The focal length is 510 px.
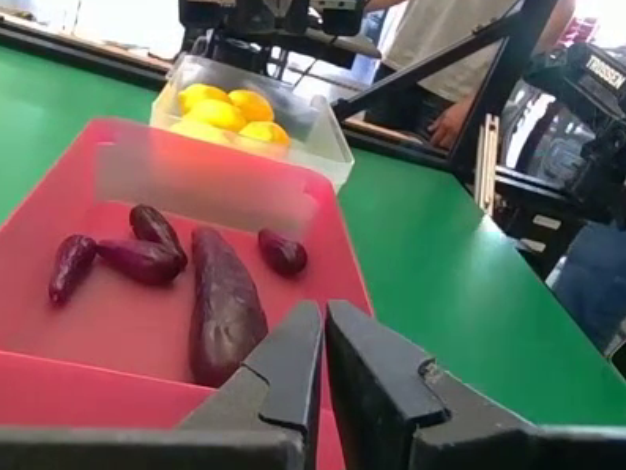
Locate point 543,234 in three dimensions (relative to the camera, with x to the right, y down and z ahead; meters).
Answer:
(0.389, -0.001, 0.896)

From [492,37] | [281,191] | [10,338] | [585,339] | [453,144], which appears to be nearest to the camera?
[10,338]

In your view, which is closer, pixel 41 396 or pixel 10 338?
pixel 41 396

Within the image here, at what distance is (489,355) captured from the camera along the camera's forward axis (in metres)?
0.39

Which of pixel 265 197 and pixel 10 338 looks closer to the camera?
pixel 10 338

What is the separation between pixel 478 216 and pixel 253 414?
63.4 centimetres

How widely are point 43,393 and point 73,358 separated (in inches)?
3.36

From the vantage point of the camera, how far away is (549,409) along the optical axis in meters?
0.36

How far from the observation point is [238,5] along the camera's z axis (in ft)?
1.63

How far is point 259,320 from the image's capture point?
278mm

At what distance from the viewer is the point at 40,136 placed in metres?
0.46

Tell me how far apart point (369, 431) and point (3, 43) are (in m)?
0.76

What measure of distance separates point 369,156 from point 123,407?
1.944ft

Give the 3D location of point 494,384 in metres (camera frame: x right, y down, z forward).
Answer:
(0.126, 0.104, 0.364)

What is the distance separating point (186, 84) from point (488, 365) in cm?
47.9

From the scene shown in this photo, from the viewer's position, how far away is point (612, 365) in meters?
0.44

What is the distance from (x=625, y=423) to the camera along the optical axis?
0.37 meters

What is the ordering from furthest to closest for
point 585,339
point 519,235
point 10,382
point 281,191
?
1. point 519,235
2. point 585,339
3. point 281,191
4. point 10,382

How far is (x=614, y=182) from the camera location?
0.86 m

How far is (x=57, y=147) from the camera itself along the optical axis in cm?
45.0

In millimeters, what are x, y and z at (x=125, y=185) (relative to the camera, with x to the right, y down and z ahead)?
(-151, -40, 399)

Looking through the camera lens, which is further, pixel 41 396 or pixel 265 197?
pixel 265 197

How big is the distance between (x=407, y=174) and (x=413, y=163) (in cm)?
8.8
